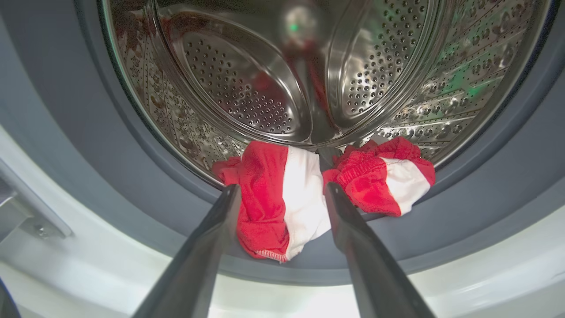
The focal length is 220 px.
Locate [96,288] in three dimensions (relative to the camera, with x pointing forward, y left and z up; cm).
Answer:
(19.3, 17.2, -11.0)

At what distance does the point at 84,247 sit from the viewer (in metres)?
0.163

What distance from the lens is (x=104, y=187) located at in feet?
0.511

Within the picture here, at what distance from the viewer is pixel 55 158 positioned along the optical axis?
0.128 meters

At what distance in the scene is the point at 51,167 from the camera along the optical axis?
0.125 m

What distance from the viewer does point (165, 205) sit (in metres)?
0.192

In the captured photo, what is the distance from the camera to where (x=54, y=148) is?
128mm

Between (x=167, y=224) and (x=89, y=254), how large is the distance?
0.066 meters

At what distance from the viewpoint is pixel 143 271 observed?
18.5 centimetres

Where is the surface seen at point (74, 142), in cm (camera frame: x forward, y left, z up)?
(14.1, 14.1, 1.9)

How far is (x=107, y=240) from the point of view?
0.159 meters

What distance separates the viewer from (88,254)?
0.555 ft

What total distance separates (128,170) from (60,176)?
0.055 meters

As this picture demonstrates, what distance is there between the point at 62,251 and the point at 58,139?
0.096 metres

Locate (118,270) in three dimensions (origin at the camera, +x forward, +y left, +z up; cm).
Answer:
(18.5, 14.4, -8.8)
